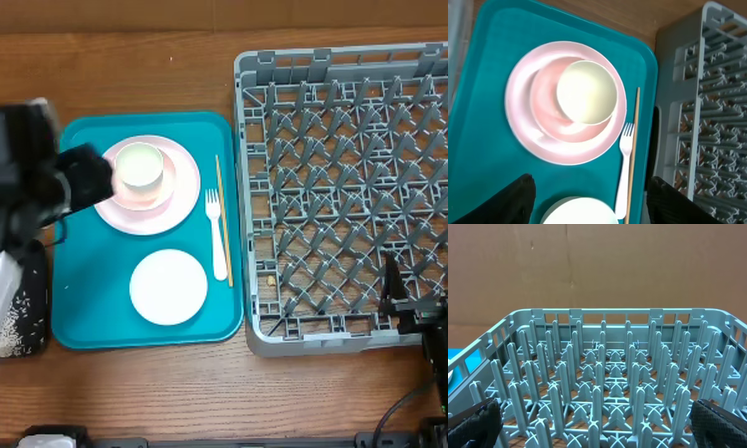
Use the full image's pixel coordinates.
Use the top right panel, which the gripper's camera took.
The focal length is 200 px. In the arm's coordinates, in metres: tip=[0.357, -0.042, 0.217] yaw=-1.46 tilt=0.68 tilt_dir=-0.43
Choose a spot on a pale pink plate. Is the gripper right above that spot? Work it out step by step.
Pale pink plate: at (527, 118)
Where the gripper would land: (534, 152)
Error right in the image ≈ -0.012 m
Error up in the image ≈ 0.048 m
Image right, in the arm's axes = (cos(yaw), sin(yaw)) = (cos(-1.46), sin(-1.46)) = (0.111, -0.994)
Image up, in the arm's axes = (-sin(yaw), cos(yaw)) = (0.994, 0.111)
Move = error right × image right + error up × image up = -0.012 × (0.111, -0.994) + 0.048 × (0.994, 0.111) = (0.046, 0.017) m
Target = tip + move = (0.357, -0.042) + (0.046, 0.017) = (0.403, -0.025) m
Length of the move = √(0.046² + 0.017²) = 0.049 m
Lined up (within 0.02 m)? 0.049 ≥ 0.02, so no
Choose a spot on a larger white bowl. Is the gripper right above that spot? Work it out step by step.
Larger white bowl: at (579, 213)
Where the gripper would land: (534, 152)
Error right in the image ≈ 0.057 m
Error up in the image ≈ -0.081 m
Image right, in the arm's axes = (cos(yaw), sin(yaw)) = (cos(-1.46), sin(-1.46)) = (0.111, -0.994)
Image up, in the arm's axes = (-sin(yaw), cos(yaw)) = (0.994, 0.111)
Move = error right × image right + error up × image up = 0.057 × (0.111, -0.994) + (-0.081) × (0.994, 0.111) = (-0.074, -0.066) m
Target = tip + move = (0.357, -0.042) + (-0.074, -0.066) = (0.283, -0.108) m
Length of the move = √((-0.074)² + (-0.066)²) = 0.099 m
Lined up (within 0.02 m)? 0.099 ≥ 0.02, so no
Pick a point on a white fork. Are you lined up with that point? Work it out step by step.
White fork: at (623, 174)
Where the gripper would land: (534, 152)
Error right in the image ≈ 0.148 m
Error up in the image ≈ -0.041 m
Image right, in the arm's axes = (cos(yaw), sin(yaw)) = (cos(-1.46), sin(-1.46)) = (0.111, -0.994)
Image up, in the arm's axes = (-sin(yaw), cos(yaw)) = (0.994, 0.111)
Move = error right × image right + error up × image up = 0.148 × (0.111, -0.994) + (-0.041) × (0.994, 0.111) = (-0.024, -0.152) m
Target = tip + move = (0.357, -0.042) + (-0.024, -0.152) = (0.333, -0.194) m
Length of the move = √((-0.024)² + (-0.152)²) = 0.154 m
Lined up (within 0.02 m)? 0.154 ≥ 0.02, so no
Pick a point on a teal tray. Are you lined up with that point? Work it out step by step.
Teal tray: at (474, 125)
Where the gripper would land: (534, 152)
Error right in the image ≈ -0.080 m
Error up in the image ≈ 0.036 m
Image right, in the arm's axes = (cos(yaw), sin(yaw)) = (cos(-1.46), sin(-1.46)) = (0.111, -0.994)
Image up, in the arm's axes = (-sin(yaw), cos(yaw)) = (0.994, 0.111)
Move = error right × image right + error up × image up = -0.080 × (0.111, -0.994) + 0.036 × (0.994, 0.111) = (0.027, 0.084) m
Target = tip + move = (0.357, -0.042) + (0.027, 0.084) = (0.384, 0.042) m
Length of the move = √(0.027² + 0.084²) = 0.088 m
Lined up (within 0.02 m)? 0.088 ≥ 0.02, so no
